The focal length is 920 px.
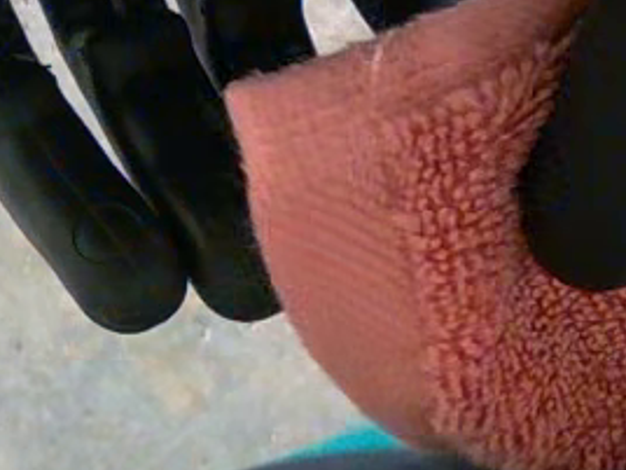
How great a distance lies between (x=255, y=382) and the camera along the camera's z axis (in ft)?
1.770

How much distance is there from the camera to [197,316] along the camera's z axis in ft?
1.766

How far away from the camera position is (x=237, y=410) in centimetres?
53.8

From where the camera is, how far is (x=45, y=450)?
523 mm

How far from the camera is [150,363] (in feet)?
1.750

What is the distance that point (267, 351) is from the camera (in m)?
0.541

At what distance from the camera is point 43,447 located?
523 mm
